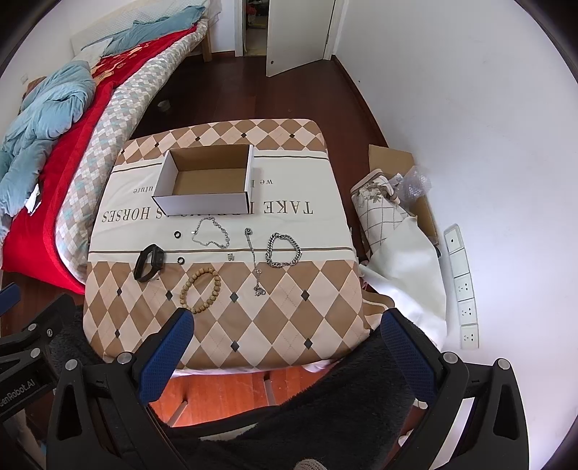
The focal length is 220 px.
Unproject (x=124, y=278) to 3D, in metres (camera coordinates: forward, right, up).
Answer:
(0.351, -0.323, -0.064)

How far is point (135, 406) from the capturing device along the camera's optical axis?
4.1 centimetres

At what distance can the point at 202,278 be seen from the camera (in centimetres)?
37.0

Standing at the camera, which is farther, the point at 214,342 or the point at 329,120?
the point at 329,120

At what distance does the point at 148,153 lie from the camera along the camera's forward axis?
0.47 metres

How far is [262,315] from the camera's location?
0.36 metres

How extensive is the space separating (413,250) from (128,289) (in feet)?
2.72

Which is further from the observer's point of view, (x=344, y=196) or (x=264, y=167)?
(x=344, y=196)

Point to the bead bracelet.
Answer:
(201, 291)

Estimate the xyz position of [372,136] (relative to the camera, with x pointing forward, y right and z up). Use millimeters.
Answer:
(1216, 534, 688)

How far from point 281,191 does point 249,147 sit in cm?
11.2

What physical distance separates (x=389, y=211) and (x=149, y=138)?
32.53 inches

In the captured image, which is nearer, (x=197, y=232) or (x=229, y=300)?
(x=229, y=300)

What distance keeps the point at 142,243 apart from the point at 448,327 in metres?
0.99

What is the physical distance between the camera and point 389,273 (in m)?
0.69

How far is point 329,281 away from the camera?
389 millimetres

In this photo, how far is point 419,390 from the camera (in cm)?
6.1

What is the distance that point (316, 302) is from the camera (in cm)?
37.4
